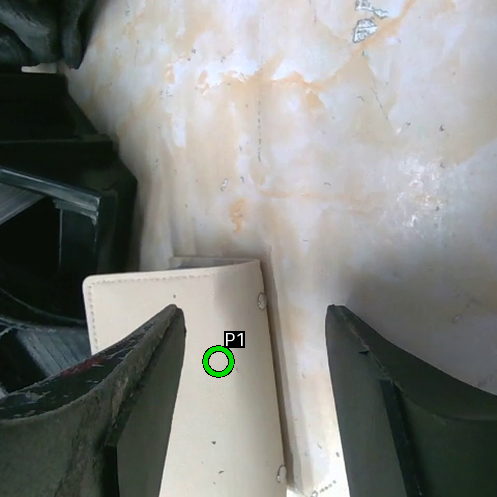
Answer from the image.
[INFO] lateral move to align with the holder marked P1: 1.6 cm to the left.
